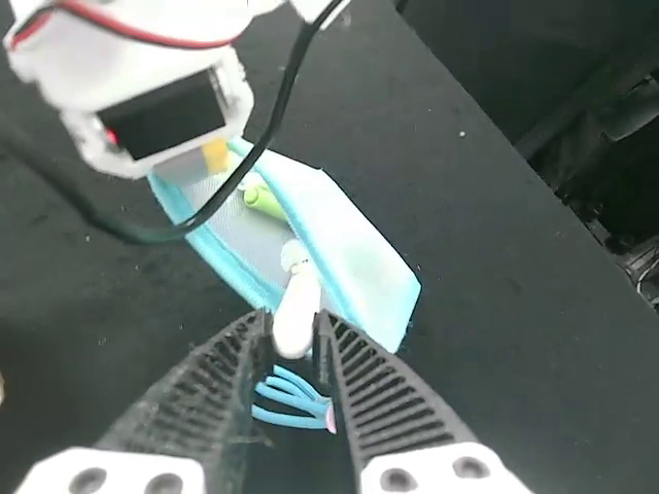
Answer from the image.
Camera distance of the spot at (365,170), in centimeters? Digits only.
39.4

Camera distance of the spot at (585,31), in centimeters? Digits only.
62.8

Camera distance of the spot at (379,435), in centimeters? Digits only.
8.6

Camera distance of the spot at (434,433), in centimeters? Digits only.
8.5

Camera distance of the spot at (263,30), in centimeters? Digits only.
43.9

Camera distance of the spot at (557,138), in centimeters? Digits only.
78.8

